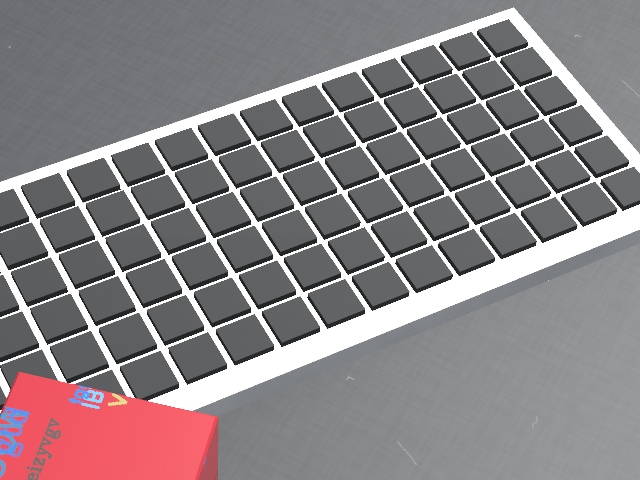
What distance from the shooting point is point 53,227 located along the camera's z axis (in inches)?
24.86

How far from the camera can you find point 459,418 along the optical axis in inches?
23.88

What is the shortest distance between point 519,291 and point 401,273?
0.05 meters

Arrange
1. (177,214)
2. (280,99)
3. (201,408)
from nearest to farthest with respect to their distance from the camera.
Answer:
(201,408) < (177,214) < (280,99)

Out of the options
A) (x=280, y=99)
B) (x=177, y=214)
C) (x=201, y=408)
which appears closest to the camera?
(x=201, y=408)

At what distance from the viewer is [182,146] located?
2.170ft

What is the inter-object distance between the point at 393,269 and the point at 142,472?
0.594 ft

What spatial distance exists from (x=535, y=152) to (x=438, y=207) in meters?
0.05

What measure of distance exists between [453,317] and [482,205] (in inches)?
1.92

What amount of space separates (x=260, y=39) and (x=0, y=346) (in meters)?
0.20

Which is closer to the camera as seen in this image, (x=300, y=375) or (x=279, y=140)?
(x=300, y=375)

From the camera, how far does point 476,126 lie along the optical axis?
67.7 centimetres

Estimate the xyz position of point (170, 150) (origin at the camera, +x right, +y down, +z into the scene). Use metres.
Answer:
(-0.060, -0.036, 0.660)

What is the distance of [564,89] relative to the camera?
694 millimetres

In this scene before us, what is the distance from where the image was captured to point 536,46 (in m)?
0.71

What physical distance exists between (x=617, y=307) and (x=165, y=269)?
0.17 meters

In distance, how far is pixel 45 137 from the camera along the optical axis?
684mm

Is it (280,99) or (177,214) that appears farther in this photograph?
(280,99)

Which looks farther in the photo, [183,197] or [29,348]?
[183,197]

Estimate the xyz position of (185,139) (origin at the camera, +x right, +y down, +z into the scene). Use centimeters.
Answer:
(-5.4, -4.0, 66.4)

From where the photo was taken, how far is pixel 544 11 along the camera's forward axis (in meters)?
0.75

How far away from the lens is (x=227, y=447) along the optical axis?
0.59 m

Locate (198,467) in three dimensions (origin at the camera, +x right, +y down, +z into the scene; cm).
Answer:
(-3.5, 6.5, 47.6)
